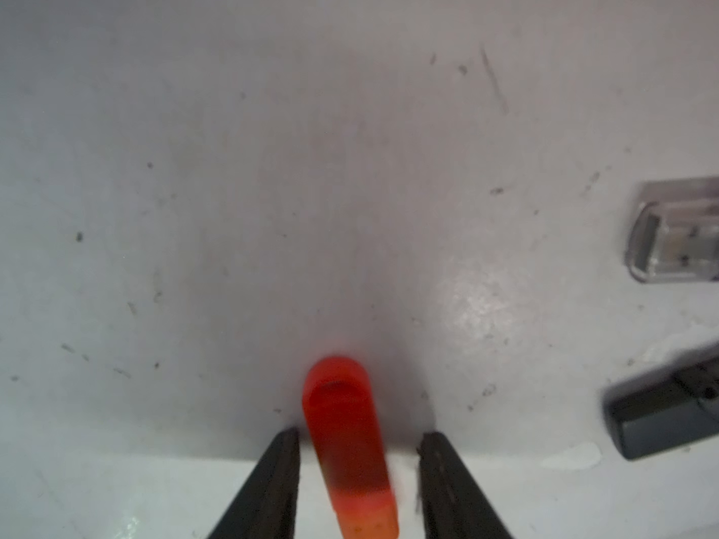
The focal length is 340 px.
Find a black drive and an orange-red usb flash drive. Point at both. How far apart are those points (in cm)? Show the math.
Black drive: at (708, 406), depth ≈ 8.5 cm
Orange-red usb flash drive: at (346, 448), depth ≈ 8.4 cm
Gap in the image plane ≈ 9.0 cm
Depth gap = 8.5 − 8.4 = 0.1 cm
Distance = √(gap in the image plane² + depth gap²) = √(9.0² + 0.1²) = 9.0 cm
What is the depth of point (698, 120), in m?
0.067
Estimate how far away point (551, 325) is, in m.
0.084
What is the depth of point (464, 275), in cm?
7.8
